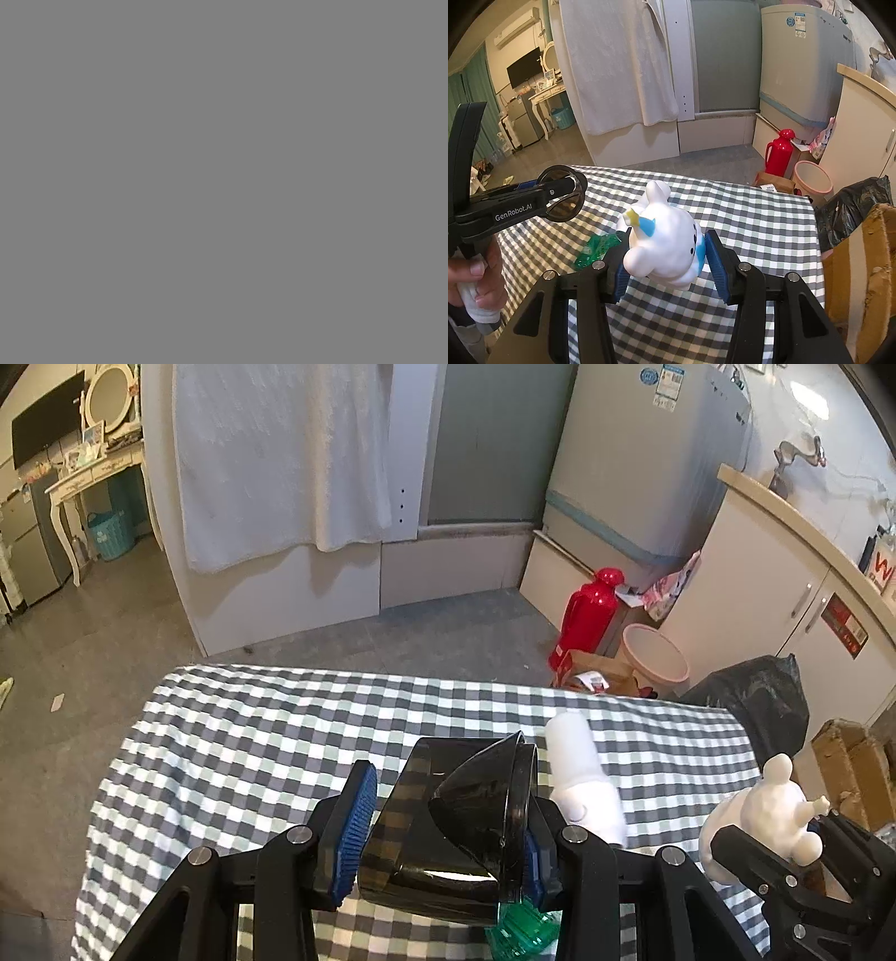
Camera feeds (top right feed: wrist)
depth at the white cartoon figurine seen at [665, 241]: 81 millimeters
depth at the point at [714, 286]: 165 millimeters
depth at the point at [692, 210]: 238 millimeters
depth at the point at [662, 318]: 145 millimeters
